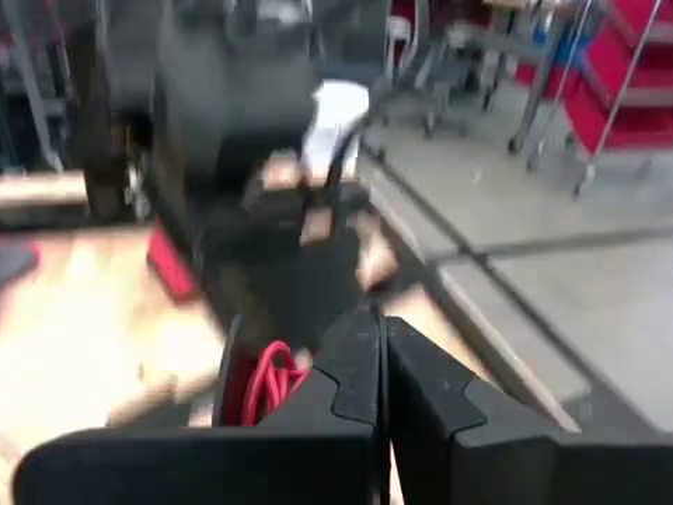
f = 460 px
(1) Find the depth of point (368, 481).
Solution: About 0.036 metres.
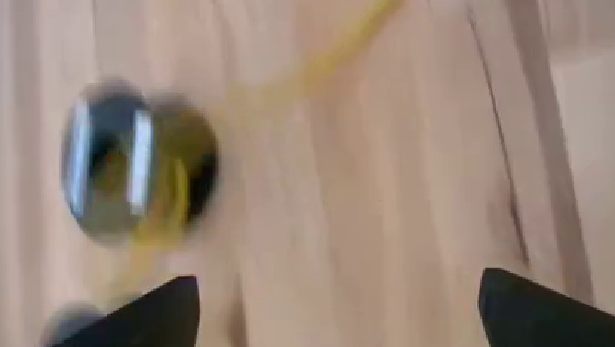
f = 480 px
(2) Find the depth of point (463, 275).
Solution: About 0.160 metres.
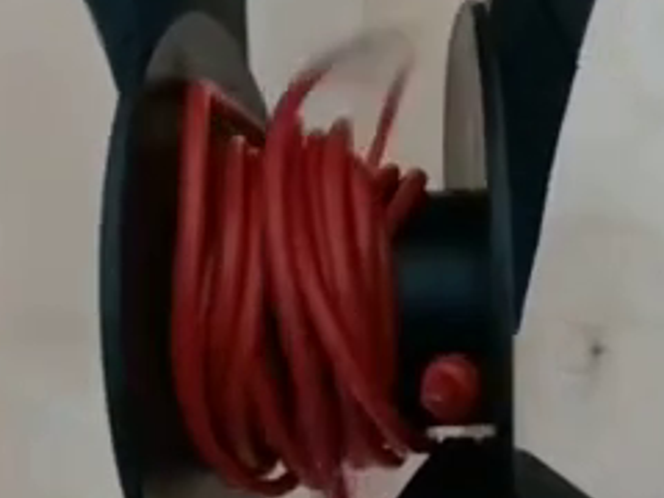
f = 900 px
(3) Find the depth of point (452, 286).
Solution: About 0.094 metres.
